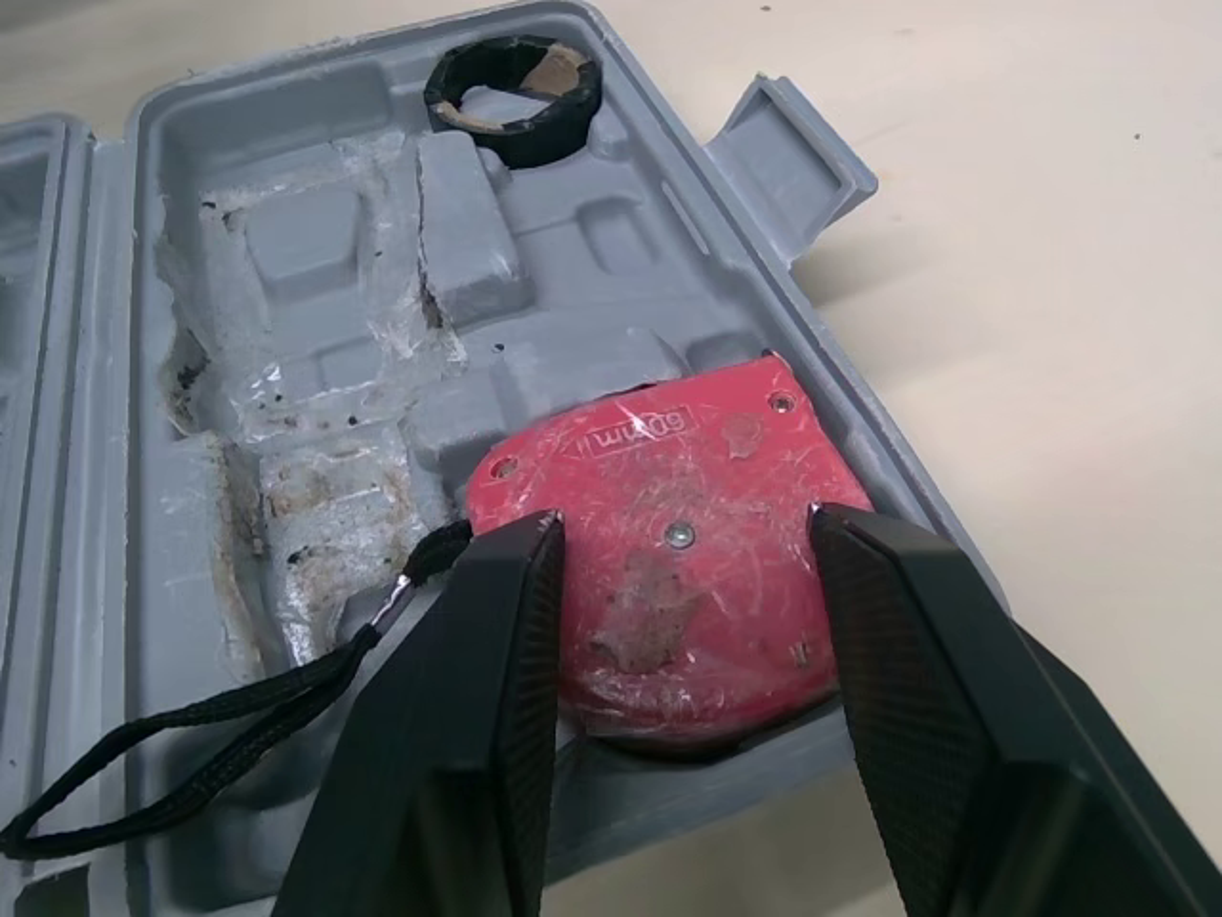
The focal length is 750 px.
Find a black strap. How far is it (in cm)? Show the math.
Position in the image: (294, 696)
Edges: (177, 711), (212, 797)
Size in the image = √((212 − 177)² + (797 − 711)²) = 93 px
Actual size ≈ 1.2 cm
Depth = focal length × actual size / size in the image = 750 × 1.2 / 93 = 9.7 cm
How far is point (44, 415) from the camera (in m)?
0.14
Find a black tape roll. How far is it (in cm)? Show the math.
Position in the image: (527, 65)
Edges: (440, 62), (586, 128)
Size in the image = √((586 − 440)² + (128 − 62)²) = 160 px
Actual size ≈ 4.3 cm
Depth = focal length × actual size / size in the image = 750 × 4.3 / 160 = 20.2 cm
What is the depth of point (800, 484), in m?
0.11
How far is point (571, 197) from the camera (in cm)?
19.1
